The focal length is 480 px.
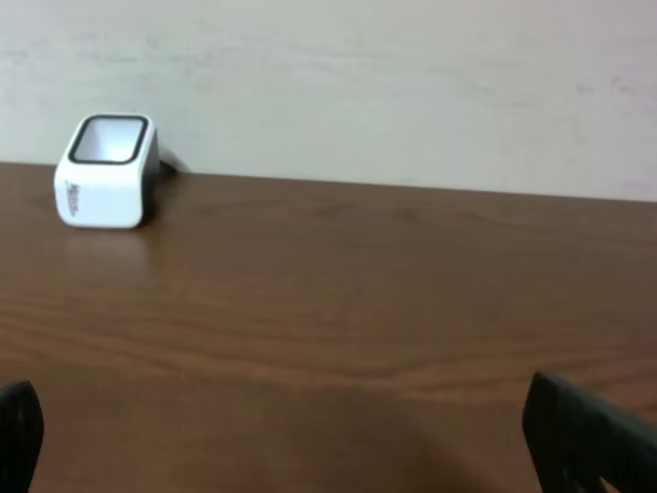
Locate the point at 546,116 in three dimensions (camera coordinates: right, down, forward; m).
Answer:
(0.237, -0.143, 0.555)

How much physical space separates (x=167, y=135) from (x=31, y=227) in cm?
19.2

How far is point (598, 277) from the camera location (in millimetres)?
470

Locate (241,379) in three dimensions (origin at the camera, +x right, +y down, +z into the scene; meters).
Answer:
(-0.059, 0.090, 0.319)

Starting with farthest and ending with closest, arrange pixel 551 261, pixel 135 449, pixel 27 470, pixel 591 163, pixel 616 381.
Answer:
pixel 591 163 → pixel 551 261 → pixel 616 381 → pixel 135 449 → pixel 27 470

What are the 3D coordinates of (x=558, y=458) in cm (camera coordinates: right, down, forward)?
(4.0, 3.7, 8.8)

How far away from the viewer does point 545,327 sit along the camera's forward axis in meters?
0.400

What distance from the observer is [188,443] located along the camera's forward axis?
0.273 meters

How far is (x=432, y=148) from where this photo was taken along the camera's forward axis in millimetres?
574

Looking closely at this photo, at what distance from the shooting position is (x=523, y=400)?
331 millimetres

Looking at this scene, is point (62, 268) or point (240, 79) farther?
point (240, 79)

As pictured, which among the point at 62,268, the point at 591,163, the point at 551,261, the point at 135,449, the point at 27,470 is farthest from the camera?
the point at 591,163

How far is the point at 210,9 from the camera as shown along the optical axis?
1.638ft

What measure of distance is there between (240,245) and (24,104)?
34.7 centimetres

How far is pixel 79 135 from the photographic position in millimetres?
468

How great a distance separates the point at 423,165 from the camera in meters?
0.584

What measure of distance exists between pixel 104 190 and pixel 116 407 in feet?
0.759

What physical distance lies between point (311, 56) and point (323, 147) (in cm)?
10.3

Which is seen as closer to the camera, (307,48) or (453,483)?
(453,483)

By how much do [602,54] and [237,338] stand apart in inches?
18.49

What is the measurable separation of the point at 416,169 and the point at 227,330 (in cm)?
33.0

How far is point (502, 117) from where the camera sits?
1.823ft

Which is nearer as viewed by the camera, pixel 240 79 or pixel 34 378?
pixel 34 378
